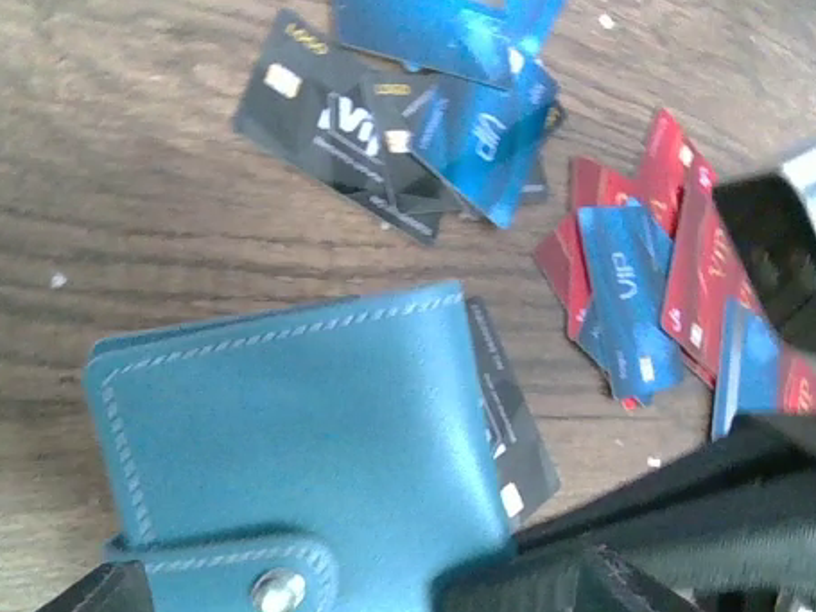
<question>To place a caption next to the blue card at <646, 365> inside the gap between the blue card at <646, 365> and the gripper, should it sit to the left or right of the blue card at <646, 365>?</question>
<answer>Left.</answer>
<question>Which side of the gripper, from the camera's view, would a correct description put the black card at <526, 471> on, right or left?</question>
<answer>Right.</answer>
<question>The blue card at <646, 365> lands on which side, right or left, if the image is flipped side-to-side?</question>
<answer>Left.</answer>
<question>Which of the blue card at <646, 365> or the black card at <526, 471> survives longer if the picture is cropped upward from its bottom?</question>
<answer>The blue card.</answer>
